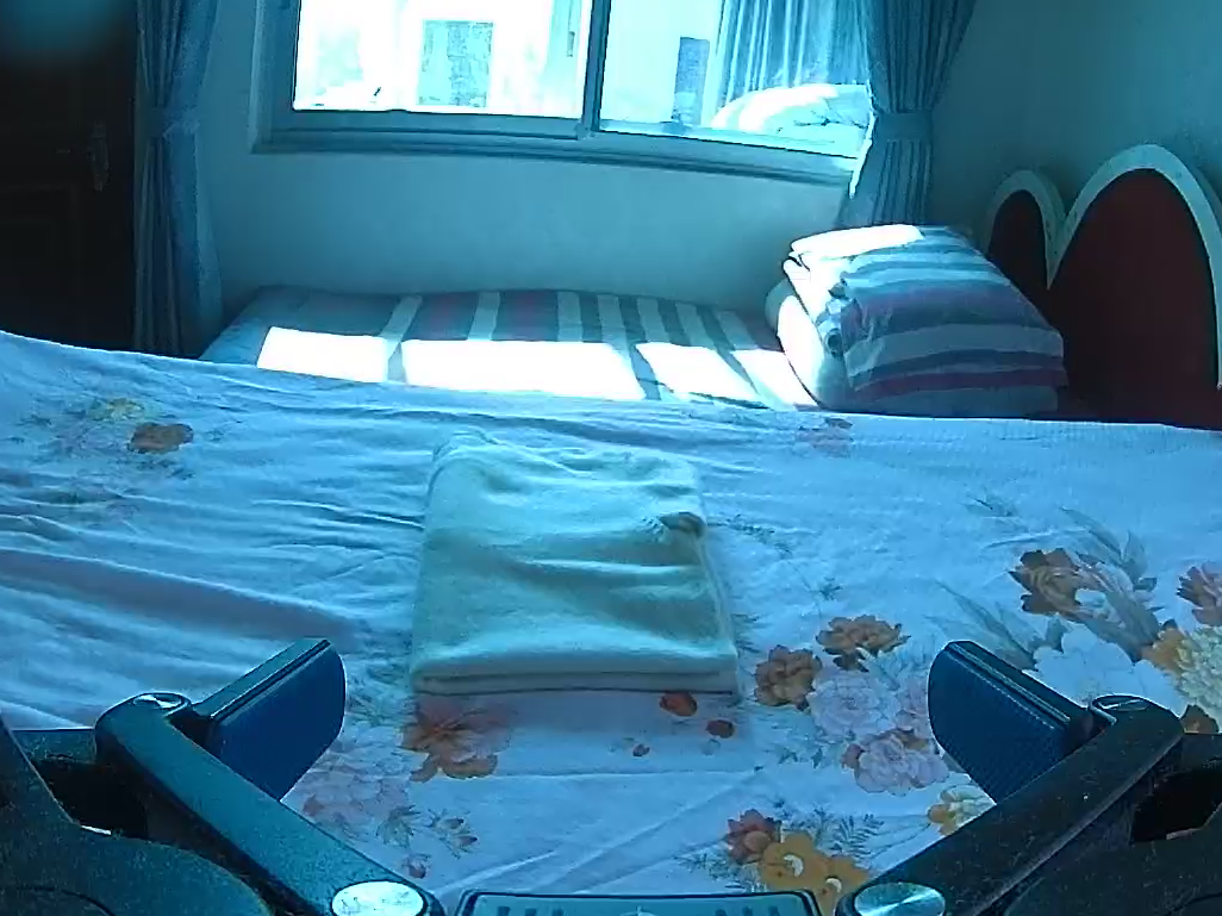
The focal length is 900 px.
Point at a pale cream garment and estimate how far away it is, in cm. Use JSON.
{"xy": [568, 564], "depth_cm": 51.4}
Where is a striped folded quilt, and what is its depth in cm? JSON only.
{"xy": [926, 324], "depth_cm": 166.6}
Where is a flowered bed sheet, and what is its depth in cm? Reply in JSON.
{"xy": [43, 541], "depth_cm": 52.8}
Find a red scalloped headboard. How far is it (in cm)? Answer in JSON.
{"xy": [1174, 315], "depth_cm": 150.9}
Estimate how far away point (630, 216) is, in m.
2.274
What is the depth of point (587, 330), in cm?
207.6
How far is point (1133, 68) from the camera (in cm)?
167.4
